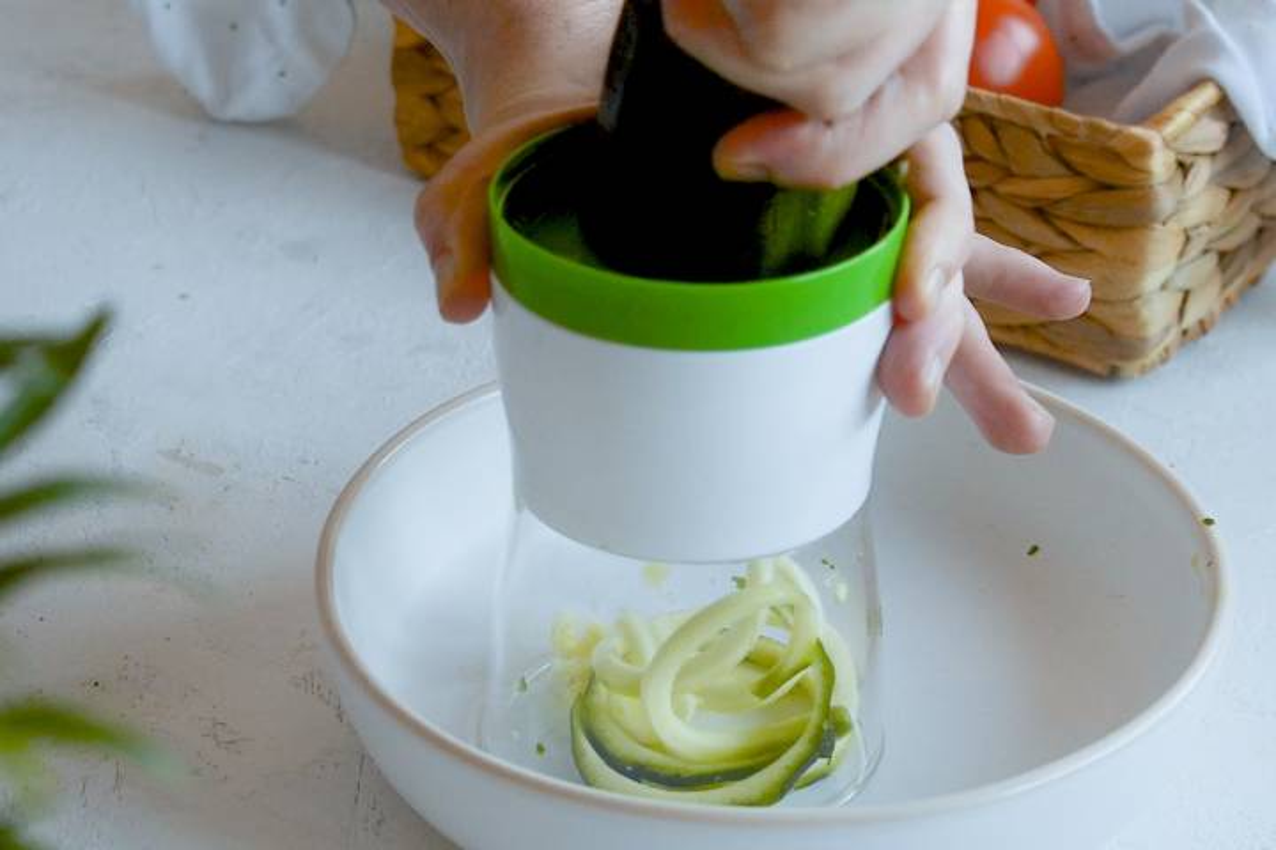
(1) Which object has the greater depth, the clear plastic base of spiralizer at (x=690, y=670) or the surface at (x=213, y=186)?
Solution: surface at (x=213, y=186)
(2) Depth estimate for the spiralized zucchini at (x=720, y=696), please. Give it in cm. Leave out the unit.
Solution: 61.9
(3) Which is at a greater distance from the camera, the plate rim at (x=770, y=813) or the surface at (x=1025, y=43)?
Solution: surface at (x=1025, y=43)
(4) Is the surface at (x=426, y=447) more remote from the camera than the green rim of spiralizer at (x=688, y=301)?
Solution: yep
(5) Depth to the surface at (x=1143, y=147), please. Give it in cm. Leave out the unit.
Solution: 73.9
